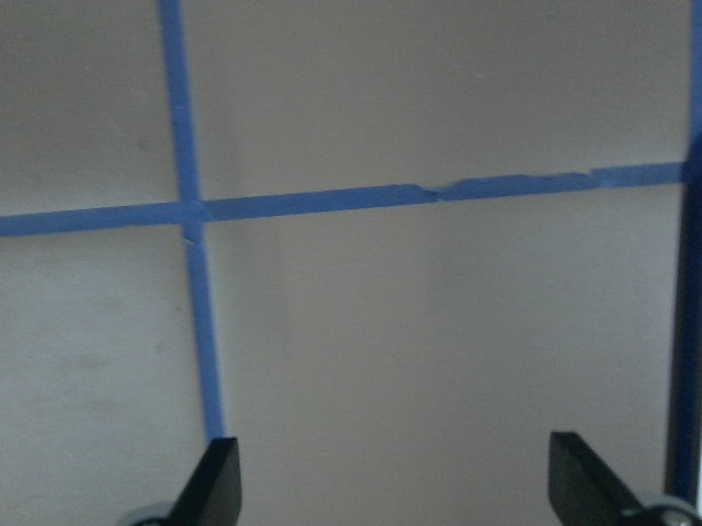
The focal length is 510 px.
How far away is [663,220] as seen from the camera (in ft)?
0.821

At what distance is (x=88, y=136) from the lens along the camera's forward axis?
0.772ft

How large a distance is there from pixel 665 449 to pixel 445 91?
0.221 metres

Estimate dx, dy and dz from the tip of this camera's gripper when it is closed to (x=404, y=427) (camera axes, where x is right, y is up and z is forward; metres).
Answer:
(0.015, -0.028, 0.104)

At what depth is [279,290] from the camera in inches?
9.84

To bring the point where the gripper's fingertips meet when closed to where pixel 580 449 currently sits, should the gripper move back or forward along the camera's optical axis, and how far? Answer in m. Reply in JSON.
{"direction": "back", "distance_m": 0.029}

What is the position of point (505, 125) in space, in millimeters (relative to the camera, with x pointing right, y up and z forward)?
(71, 65, 240)

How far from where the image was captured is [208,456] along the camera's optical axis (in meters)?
0.133

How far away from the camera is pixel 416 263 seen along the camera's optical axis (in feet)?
0.819

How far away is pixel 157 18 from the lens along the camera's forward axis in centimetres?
22.8

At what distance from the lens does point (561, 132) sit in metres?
0.241

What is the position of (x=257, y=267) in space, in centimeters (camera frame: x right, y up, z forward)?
(-4.7, -0.2, 24.8)

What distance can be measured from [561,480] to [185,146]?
7.93 inches

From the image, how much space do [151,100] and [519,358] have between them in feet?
0.712

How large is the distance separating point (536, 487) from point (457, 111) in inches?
7.87

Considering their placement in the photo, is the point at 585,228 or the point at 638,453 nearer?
the point at 585,228

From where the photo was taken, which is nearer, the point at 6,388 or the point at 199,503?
the point at 199,503

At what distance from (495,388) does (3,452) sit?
255mm

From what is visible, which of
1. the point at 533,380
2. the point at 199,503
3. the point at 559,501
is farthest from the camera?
the point at 533,380

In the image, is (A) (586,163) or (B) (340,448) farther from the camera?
(B) (340,448)

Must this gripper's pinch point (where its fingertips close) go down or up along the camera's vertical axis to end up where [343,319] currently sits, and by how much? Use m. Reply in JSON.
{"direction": "up", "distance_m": 0.030}

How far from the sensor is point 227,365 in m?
0.256

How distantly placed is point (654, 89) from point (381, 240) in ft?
0.482

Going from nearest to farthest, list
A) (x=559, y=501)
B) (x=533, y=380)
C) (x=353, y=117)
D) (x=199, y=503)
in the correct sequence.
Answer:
(x=199, y=503)
(x=559, y=501)
(x=353, y=117)
(x=533, y=380)

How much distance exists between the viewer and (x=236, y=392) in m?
0.258

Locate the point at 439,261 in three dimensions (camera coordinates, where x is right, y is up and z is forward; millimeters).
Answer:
(42, 1, 250)

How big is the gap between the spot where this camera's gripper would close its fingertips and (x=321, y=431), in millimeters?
110
